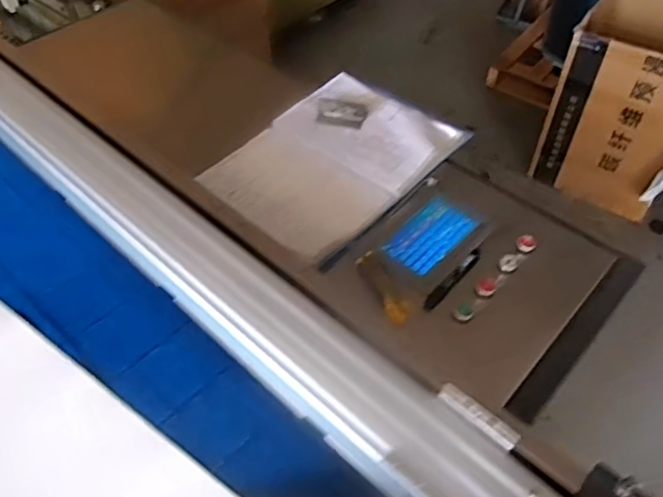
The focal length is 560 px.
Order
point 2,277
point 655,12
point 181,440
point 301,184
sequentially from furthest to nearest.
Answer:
point 655,12
point 301,184
point 2,277
point 181,440

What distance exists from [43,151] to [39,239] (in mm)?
143

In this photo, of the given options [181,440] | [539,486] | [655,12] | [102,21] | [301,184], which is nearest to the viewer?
[539,486]

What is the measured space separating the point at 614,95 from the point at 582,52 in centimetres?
16.8

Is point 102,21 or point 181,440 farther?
point 102,21

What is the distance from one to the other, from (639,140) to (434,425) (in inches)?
59.59

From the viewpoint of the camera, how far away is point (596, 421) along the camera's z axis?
135.4cm

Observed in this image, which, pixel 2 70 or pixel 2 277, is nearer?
pixel 2 277

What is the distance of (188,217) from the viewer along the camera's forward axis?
768 millimetres

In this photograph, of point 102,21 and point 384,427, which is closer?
point 384,427

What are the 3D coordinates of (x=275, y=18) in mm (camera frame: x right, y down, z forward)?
(-243, -996, 2425)

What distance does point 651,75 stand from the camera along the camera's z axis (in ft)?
5.175

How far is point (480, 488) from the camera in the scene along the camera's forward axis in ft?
1.741

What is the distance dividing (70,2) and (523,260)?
5.671 ft

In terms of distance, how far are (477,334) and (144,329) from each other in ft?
1.560

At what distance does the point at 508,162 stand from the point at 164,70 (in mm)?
1421

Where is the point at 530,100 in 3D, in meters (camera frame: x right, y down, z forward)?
(0.800, -0.595, 2.252)

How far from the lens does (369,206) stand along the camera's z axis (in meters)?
0.956

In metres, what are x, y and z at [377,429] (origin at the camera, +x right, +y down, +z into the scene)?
(0.048, 0.187, 0.580)

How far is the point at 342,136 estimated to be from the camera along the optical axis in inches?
41.93

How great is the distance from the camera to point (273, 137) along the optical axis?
107.3 cm

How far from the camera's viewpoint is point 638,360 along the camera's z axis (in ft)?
4.862

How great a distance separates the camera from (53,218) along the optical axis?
94.0cm
